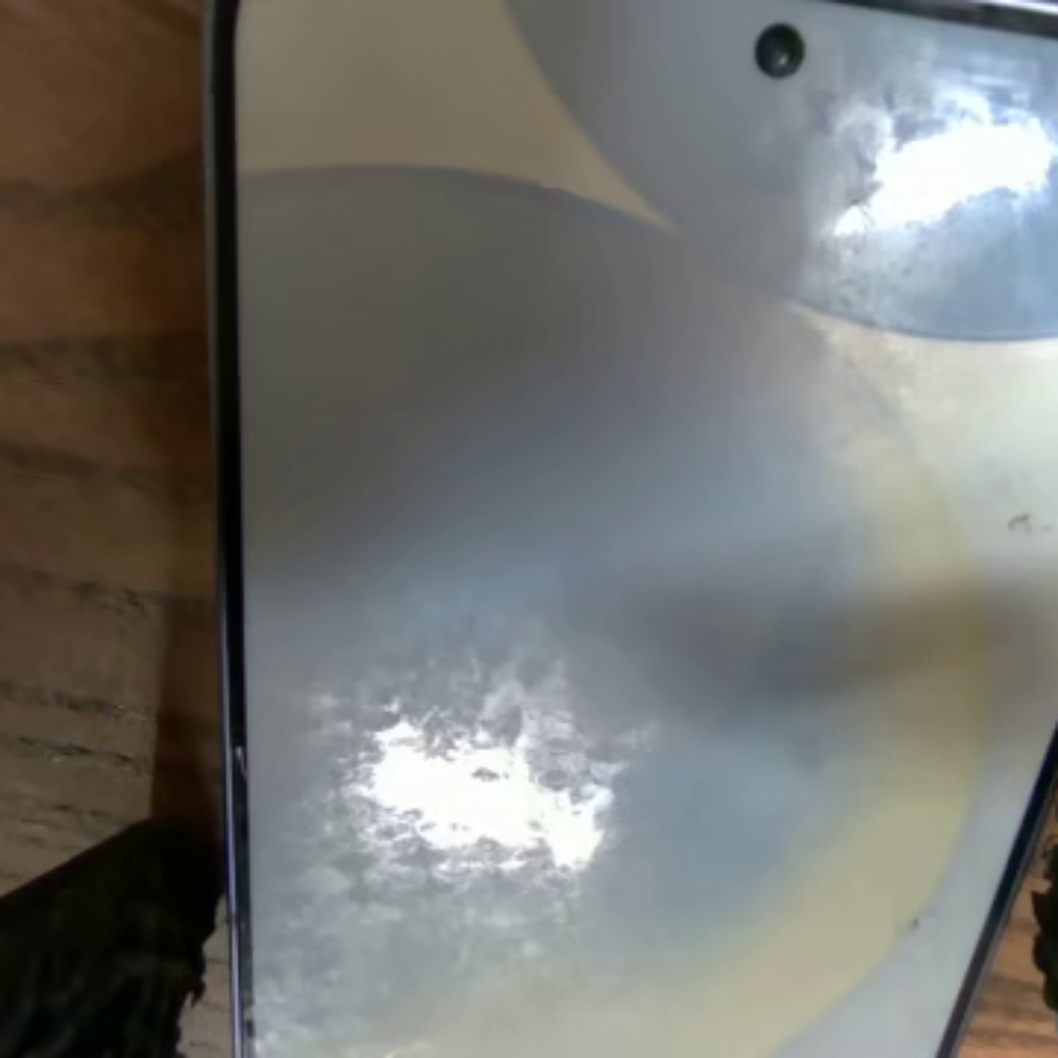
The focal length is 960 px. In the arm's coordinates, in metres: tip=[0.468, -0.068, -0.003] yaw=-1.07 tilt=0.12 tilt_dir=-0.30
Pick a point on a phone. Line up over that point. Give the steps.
Phone: pixel (727, 292)
Going straight down, the gripper lands at: (625, 868)
Error right in the picture ≈ 0.007 m
Error up in the picture ≈ 0.057 m
Picture right, in the arm's axes = (cos(yaw), sin(yaw)) = (cos(-1.07), sin(-1.07)) = (0.480, -0.877)
Picture up, in the arm's axes = (-sin(yaw), cos(yaw)) = (0.877, 0.480)
Move = error right * picture right + error up * picture up = 0.007 * (0.480, -0.877) + 0.057 * (0.877, 0.480) = (0.053, 0.021) m
Target = tip + move = (0.468, -0.068) + (0.053, 0.021) = (0.521, -0.047) m
Distance to move = sqrt(0.053^2 + 0.021^2) = 0.057 m
Lined up before moving (within 0.02 m)? 0.057 >= 0.02, so no
